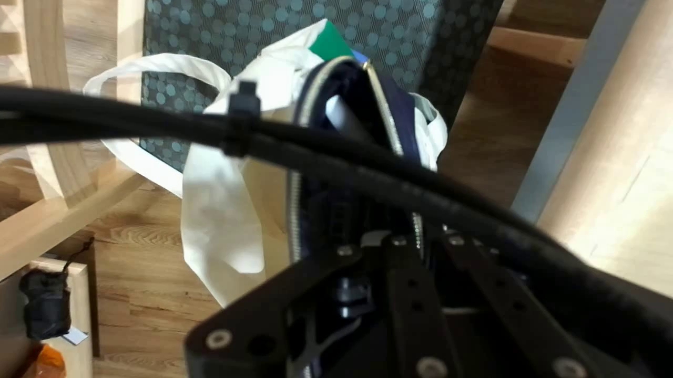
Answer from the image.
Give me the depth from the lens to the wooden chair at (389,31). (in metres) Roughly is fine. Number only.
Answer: 0.45
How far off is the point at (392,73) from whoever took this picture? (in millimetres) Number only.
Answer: 474
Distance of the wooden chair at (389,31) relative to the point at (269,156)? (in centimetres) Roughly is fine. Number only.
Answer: 41
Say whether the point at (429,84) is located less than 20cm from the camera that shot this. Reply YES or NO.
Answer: NO
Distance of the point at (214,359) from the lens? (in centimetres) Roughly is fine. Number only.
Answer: 8
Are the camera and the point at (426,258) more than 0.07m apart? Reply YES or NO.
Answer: YES
